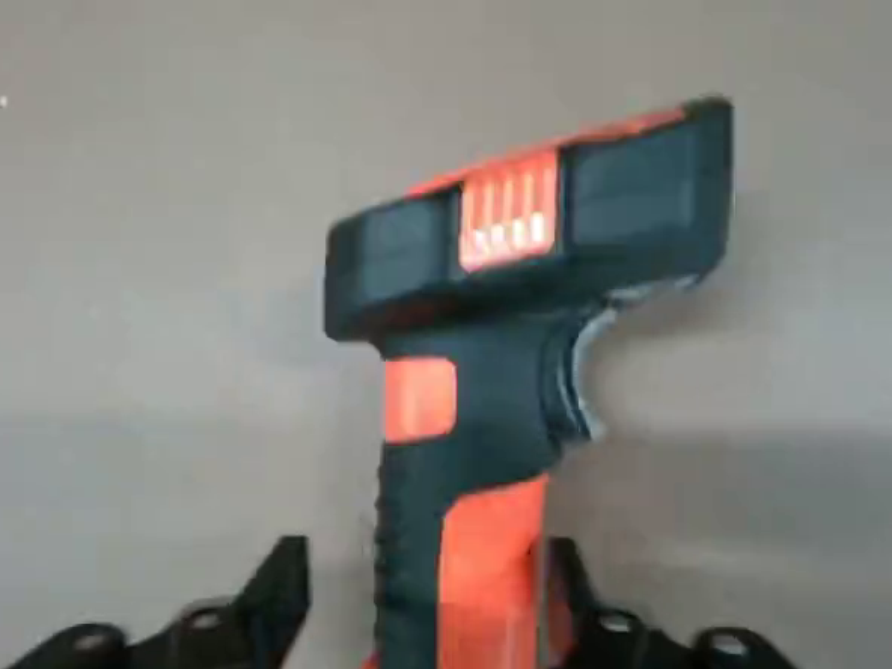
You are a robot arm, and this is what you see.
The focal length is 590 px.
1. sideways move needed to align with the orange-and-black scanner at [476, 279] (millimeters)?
12 to the right
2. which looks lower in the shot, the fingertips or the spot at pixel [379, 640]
the spot at pixel [379, 640]
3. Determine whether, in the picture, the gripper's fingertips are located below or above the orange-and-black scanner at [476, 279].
below
